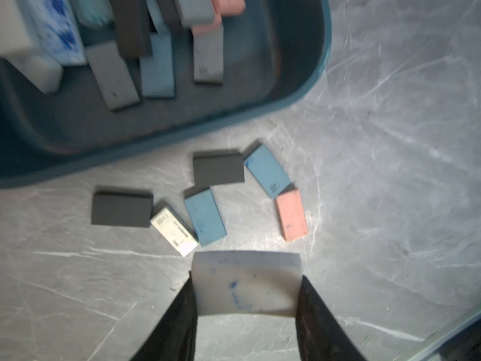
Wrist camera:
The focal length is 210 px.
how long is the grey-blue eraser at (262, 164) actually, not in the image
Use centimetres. 4 cm.
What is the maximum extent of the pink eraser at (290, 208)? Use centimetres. 4 cm.
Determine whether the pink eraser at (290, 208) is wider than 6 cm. No.
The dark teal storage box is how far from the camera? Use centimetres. 16 cm.
